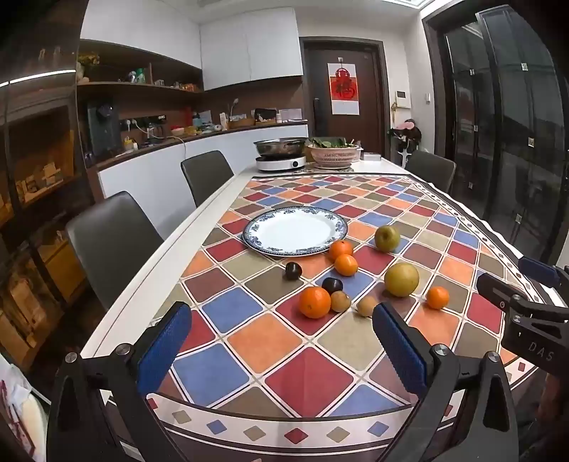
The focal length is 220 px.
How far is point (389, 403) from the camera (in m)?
0.150
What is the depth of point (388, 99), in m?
1.854
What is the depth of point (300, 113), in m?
2.031
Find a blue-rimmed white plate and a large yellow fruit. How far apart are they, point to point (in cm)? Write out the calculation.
Blue-rimmed white plate: pixel (287, 231), depth: about 46.1 cm
Large yellow fruit: pixel (402, 278), depth: about 25.0 cm
Offset across the image: about 15.9 cm
Depth offset = 46.1 - 25.0 = 21.1 cm
Distance = sqrt(offset across the image^2 + depth offset^2) = sqrt(15.9^2 + 21.1^2) = 26.4 cm
